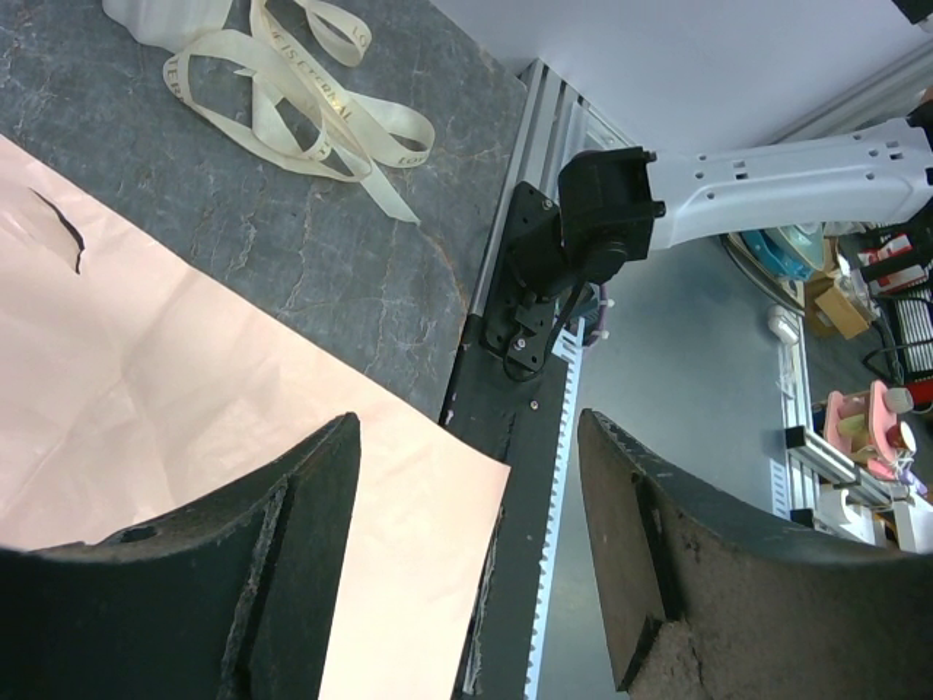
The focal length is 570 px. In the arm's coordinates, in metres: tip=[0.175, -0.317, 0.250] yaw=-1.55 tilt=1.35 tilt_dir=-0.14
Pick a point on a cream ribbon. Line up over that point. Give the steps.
Cream ribbon: at (360, 127)
Going straight down, the gripper lands at: (240, 525)
Gap right in the image ≈ 0.045 m
Gap up in the image ≈ 0.322 m
Image right, in the arm's axes = (cos(yaw), sin(yaw)) = (cos(-1.55), sin(-1.55)) = (0.021, -1.000)
Image up, in the arm's axes = (-sin(yaw), cos(yaw)) = (1.000, 0.021)
Move = gap right × image right + gap up × image up = 0.045 × (0.021, -1.000) + 0.322 × (1.000, 0.021) = (0.323, -0.038) m
New position = tip + move = (0.175, -0.317) + (0.323, -0.038) = (0.498, -0.355) m
Distance to move = √(0.323² + (-0.038)²) = 0.325 m
Lined up before moving (within 0.02 m)? 0.325 ≥ 0.02, so no
